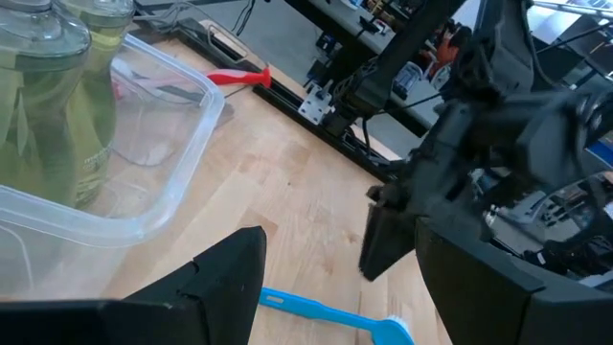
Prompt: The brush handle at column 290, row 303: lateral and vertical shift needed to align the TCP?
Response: To point right at the brush handle at column 290, row 303, I need to shift 3.1 cm left and 18.9 cm down.

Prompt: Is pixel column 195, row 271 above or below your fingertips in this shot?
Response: Pixel column 195, row 271 appears below the fingertips in the shot.

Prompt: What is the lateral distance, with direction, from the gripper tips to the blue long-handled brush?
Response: In the left-right direction, the blue long-handled brush is displaced from the claw by 8.3 cm right.

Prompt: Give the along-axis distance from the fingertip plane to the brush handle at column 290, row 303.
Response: In the gripper's forward direction, the gap from the tips to the brush handle at column 290, row 303 measures 17.1 cm.

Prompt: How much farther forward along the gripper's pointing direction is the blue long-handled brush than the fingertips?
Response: Only counting the approach direction, the blue long-handled brush is forward of the fingertip plane by 18.3 cm.

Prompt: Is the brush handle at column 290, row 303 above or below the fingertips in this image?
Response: The brush handle at column 290, row 303 appears below the fingertips in the image.

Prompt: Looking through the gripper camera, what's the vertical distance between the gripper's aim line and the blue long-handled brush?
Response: In the end effector frame, the vertical misalignment between the approach axis and the blue long-handled brush is 24.0 cm down.

